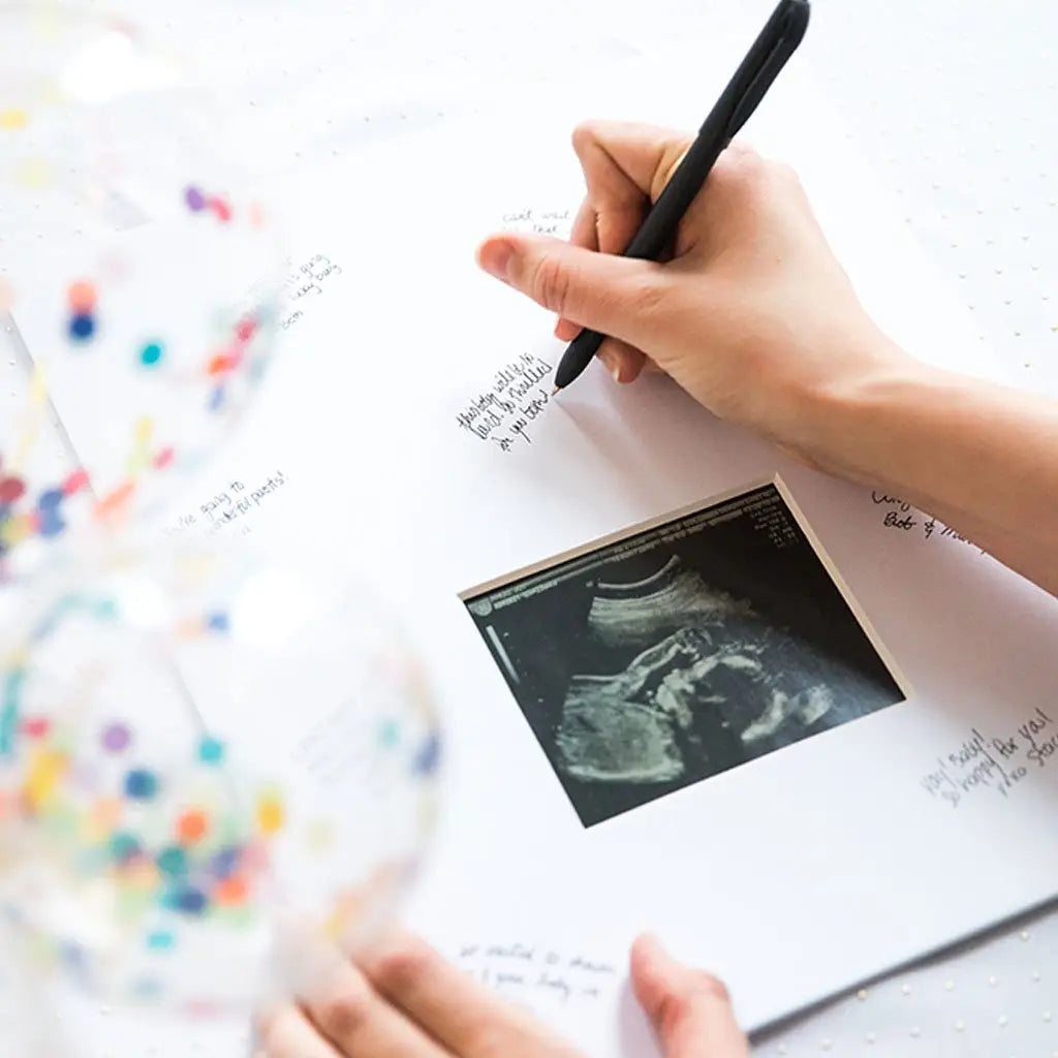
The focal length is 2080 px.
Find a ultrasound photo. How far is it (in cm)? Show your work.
Position in the image: (681, 653)
Endpoints: (507, 681), (860, 621)
Size in pixels = sqrt((860 - 507)^2 + (681 - 621)^2) = 358 px
True size ≈ 9.3 cm
Depth = focal length * true size / size in pixels = 2080 * 9.3 / 358 = 54.0 cm
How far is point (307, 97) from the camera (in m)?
0.630
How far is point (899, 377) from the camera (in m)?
0.551
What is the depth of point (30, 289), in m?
0.572
